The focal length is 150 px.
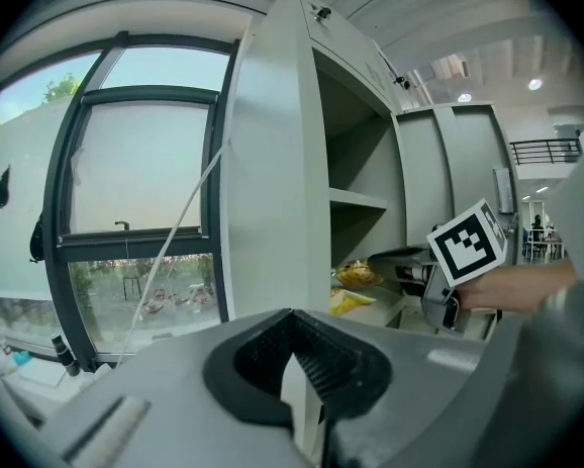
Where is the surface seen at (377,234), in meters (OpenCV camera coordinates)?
(0.212, 0.000, 0.351)

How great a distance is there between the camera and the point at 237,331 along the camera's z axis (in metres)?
0.070

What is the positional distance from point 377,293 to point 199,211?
0.783m

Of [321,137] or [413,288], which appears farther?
[413,288]

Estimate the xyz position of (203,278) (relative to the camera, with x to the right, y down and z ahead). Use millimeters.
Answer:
(-475, 240, 737)

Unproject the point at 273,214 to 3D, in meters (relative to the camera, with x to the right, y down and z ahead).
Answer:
(-0.022, -0.022, 0.176)

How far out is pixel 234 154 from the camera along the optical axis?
378 millimetres

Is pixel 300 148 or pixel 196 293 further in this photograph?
pixel 196 293

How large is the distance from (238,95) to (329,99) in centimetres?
32.9

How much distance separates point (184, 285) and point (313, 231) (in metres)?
0.867

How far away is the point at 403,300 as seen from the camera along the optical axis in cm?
27.1

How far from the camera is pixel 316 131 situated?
132 millimetres

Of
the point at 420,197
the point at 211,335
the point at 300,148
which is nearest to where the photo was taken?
the point at 211,335

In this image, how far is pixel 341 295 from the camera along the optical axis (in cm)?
22.8

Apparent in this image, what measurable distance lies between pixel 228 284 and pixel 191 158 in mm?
663

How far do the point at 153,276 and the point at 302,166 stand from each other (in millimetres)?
506

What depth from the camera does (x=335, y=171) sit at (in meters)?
0.451

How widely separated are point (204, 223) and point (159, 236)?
222 mm

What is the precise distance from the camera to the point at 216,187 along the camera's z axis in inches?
26.48

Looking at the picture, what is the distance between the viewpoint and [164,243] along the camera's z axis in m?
0.578

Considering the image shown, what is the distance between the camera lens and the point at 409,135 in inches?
10.07

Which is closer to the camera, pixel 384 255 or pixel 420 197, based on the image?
pixel 384 255

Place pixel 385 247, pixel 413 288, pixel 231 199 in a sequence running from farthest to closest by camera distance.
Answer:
pixel 231 199
pixel 385 247
pixel 413 288
